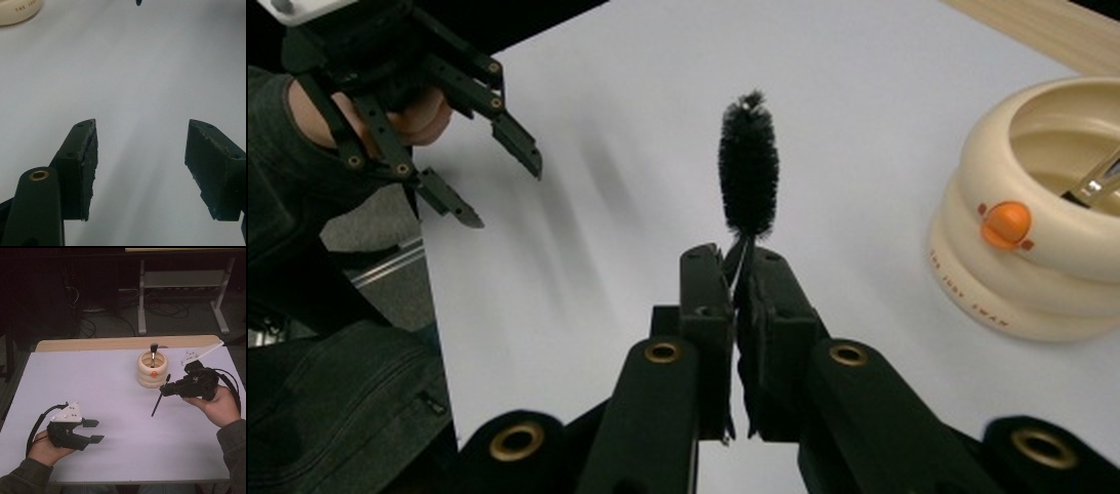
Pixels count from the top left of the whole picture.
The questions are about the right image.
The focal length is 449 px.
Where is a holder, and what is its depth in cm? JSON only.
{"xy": [1038, 247], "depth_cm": 17.9}
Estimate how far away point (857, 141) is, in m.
0.335
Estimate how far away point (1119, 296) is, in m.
0.186
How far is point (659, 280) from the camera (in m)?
0.308
